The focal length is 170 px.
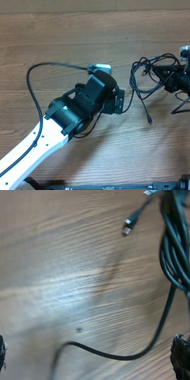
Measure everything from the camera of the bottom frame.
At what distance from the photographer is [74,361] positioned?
0.277 metres

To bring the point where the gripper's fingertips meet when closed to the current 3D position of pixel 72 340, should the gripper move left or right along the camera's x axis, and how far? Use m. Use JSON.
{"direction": "left", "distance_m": 0.035}

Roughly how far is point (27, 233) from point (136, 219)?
224mm

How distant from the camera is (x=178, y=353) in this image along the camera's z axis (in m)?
0.090

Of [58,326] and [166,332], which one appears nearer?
[58,326]

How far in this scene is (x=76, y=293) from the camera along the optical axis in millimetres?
303

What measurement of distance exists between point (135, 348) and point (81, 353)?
0.318ft

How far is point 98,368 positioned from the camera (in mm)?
282

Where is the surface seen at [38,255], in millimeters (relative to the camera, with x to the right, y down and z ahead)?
(-101, -53, 304)

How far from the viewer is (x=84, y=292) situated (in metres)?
0.306

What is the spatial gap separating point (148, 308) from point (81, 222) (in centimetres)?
20.9

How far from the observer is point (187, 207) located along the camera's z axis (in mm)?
401

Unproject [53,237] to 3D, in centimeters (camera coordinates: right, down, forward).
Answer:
(-7.7, -8.9, 31.8)

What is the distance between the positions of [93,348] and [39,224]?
9.59 inches

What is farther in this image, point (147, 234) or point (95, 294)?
point (147, 234)

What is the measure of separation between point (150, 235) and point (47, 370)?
0.321 meters

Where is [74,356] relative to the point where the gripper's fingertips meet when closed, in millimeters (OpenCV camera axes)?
(-30, 82, 184)

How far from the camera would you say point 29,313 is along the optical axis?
0.915ft

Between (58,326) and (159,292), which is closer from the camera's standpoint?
(58,326)

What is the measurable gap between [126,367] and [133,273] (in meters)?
0.169

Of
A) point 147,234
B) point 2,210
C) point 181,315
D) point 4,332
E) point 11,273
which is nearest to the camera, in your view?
point 4,332

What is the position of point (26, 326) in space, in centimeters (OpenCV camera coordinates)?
(-11.1, 6.8, 27.3)

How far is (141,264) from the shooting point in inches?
13.48

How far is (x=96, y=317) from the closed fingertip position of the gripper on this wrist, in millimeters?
206

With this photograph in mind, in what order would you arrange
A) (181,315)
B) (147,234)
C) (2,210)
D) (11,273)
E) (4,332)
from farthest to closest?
1. (147,234)
2. (181,315)
3. (2,210)
4. (11,273)
5. (4,332)

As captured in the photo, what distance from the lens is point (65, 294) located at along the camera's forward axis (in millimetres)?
299

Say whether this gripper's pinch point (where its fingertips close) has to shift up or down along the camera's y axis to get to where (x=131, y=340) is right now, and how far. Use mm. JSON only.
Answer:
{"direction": "down", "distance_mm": 63}
